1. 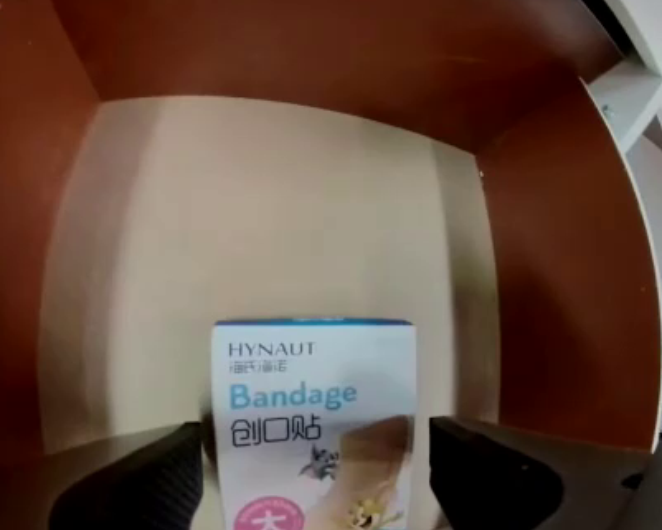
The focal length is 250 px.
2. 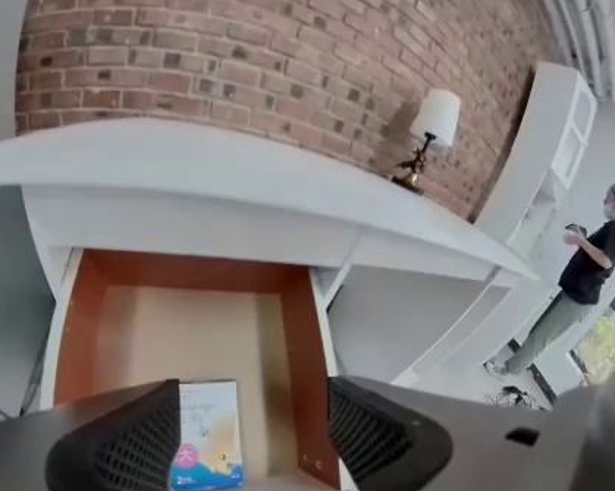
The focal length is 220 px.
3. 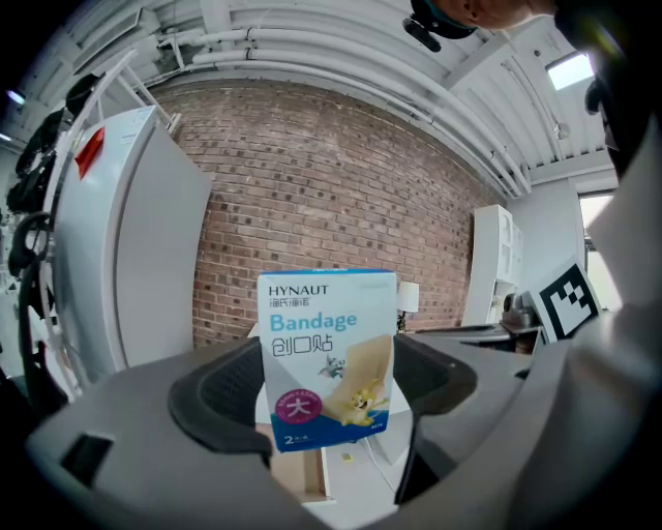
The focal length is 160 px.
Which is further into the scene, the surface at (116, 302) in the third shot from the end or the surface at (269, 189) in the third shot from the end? The surface at (269, 189) in the third shot from the end.
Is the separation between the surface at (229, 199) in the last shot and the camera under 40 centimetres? No.
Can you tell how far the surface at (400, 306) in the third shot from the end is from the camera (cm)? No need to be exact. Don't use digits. Thirteen centimetres.
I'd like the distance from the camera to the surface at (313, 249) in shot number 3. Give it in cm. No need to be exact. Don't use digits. Eighty-nine centimetres.
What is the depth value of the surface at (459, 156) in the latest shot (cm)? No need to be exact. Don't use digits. One hundred twenty-one centimetres.
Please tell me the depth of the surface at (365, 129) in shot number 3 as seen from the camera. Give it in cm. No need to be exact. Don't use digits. Ninety-three centimetres.
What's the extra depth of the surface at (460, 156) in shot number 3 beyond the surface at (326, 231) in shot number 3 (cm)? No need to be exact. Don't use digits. Thirty-one centimetres.
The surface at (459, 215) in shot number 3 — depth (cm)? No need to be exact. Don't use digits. One hundred twenty centimetres.
